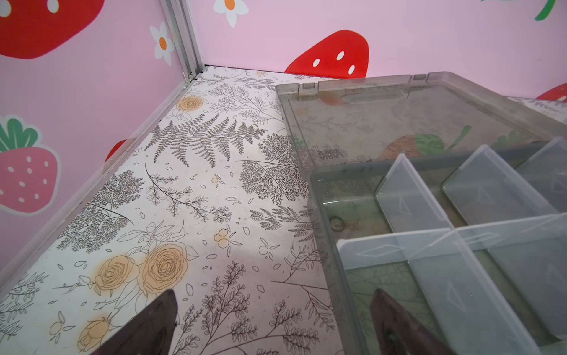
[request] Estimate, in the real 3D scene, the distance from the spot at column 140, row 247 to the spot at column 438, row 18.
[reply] Estimated: 46.6 centimetres.
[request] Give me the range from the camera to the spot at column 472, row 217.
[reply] Approximately 17.9 centimetres.
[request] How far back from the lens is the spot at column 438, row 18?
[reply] It's about 28.9 centimetres away.
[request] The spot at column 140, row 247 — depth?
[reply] Roughly 18.0 centimetres.
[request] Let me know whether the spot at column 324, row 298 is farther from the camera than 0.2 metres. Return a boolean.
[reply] False
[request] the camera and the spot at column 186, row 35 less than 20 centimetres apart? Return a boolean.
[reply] False
